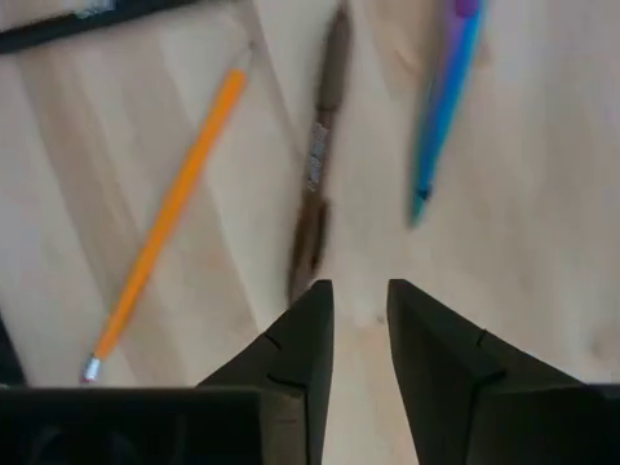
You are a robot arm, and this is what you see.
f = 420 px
Q1. From this vantage point, how far off is point 97,119? Answer in meters.
A1. 0.211 m

Q2. Am I right that the brown pen at 315,168 is closer to the camera than point 172,283, or not? Yes or no?
A2. Yes

Q3. Does point 336,140 lie farther from the camera than point 70,324? Yes or no?
A3. No

Q4. What distance is there between the brown pen at 315,168 and point 421,162? Answer in meters.
A4. 0.045 m

Q5. Need depth of point 421,162 from the camera. Answer in meters.
A5. 0.172 m

Q6. Compute the norm of the vector from point 314,105 to point 70,324. Answer in meters.
A6. 0.172 m

Q7. Distance, point 172,283 to point 454,435? Answer in meters.
A7. 0.169 m

Q8. Estimate the extra distance from the camera to point 314,105 compared with point 454,435. Answer in meters.
A8. 0.115 m

